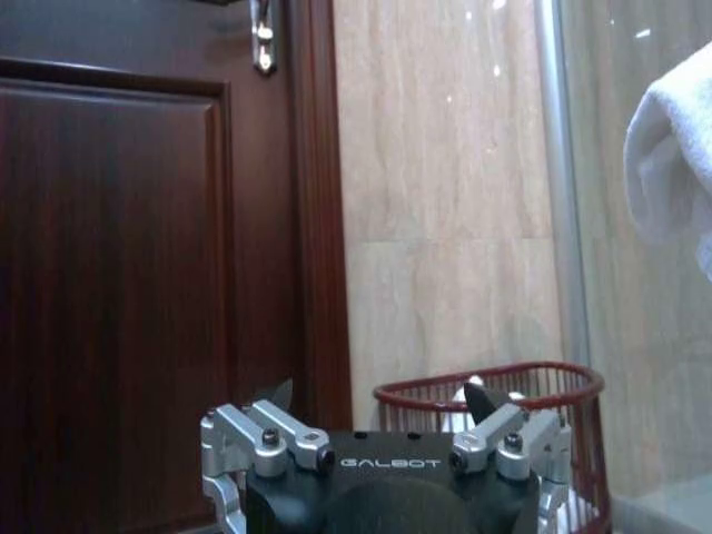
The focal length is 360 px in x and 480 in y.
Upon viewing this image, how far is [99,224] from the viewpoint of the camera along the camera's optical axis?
64.1 centimetres

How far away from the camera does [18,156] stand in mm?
611

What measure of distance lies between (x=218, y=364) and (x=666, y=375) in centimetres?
103.7

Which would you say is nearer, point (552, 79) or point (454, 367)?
point (454, 367)

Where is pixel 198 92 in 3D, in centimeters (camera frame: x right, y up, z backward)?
(-32.6, 26.4, -71.1)

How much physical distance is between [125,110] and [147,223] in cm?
16.4

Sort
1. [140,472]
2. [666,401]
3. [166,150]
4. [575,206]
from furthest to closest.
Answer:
[666,401] > [575,206] > [166,150] > [140,472]

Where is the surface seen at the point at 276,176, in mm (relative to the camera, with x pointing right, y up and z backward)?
(-178, 146, -743)

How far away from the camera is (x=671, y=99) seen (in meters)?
0.335

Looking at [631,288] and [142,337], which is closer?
[142,337]

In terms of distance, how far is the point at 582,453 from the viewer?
0.524 metres

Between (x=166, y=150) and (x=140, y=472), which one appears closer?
(x=140, y=472)

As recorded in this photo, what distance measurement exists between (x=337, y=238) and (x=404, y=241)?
143mm

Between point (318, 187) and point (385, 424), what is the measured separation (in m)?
0.343

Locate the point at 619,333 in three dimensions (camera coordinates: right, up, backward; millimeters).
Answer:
(607, -112, -846)

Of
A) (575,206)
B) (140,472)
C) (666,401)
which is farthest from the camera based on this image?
(666,401)

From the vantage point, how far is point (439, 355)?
70.8cm

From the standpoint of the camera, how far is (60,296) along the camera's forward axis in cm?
61.4

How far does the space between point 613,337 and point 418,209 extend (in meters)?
0.534

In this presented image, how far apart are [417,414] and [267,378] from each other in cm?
31.5

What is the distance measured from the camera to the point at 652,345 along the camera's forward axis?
2.865 ft

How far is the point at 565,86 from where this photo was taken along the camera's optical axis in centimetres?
83.4

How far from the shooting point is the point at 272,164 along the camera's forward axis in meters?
0.742
